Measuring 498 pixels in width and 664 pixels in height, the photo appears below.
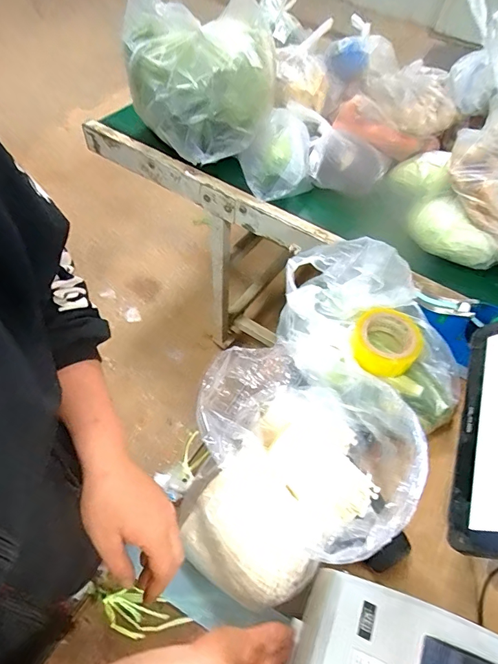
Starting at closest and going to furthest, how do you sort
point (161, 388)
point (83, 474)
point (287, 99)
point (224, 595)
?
point (83, 474) → point (224, 595) → point (287, 99) → point (161, 388)

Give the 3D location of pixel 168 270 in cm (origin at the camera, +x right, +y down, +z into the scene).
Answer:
(-36.4, -27.6, 183.1)

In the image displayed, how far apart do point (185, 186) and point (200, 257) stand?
0.753 m

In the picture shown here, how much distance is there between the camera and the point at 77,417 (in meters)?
0.407

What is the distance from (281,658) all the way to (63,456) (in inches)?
12.31

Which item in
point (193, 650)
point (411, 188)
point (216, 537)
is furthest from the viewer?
point (411, 188)

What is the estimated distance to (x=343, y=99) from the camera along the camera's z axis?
3.247ft

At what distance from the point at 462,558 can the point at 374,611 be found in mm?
249

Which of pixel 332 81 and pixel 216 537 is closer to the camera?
pixel 216 537

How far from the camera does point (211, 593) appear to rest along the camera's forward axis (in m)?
0.534

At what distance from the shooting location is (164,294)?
5.800 feet

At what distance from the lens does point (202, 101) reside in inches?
35.29

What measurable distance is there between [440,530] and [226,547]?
34.3 cm

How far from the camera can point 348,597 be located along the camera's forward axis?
422 mm

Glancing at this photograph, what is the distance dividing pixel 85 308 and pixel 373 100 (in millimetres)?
893

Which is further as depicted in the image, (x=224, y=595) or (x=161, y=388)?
(x=161, y=388)

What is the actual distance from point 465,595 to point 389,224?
0.717 metres

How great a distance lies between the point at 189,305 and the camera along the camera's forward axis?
172.7 centimetres

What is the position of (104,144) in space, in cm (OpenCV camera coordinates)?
(-41.1, -53.2, 115.3)

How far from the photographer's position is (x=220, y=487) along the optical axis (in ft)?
1.565

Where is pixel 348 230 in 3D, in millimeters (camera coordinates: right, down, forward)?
(250, -253, 1014)

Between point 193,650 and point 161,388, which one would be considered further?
point 161,388

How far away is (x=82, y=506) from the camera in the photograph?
1.272 feet
